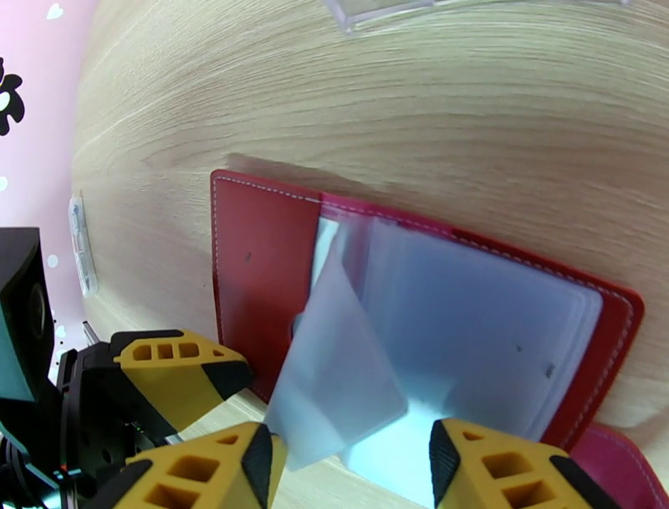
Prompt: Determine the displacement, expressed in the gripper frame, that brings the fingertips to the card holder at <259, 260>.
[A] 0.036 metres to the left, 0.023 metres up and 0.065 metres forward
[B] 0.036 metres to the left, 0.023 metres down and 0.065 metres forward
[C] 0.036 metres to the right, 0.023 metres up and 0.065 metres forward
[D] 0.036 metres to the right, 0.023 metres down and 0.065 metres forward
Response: A

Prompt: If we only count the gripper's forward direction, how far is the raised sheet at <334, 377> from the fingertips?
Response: 0.017 metres

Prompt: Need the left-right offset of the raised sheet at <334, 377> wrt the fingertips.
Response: 0.005 metres to the left

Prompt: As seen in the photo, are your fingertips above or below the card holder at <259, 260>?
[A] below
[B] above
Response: A

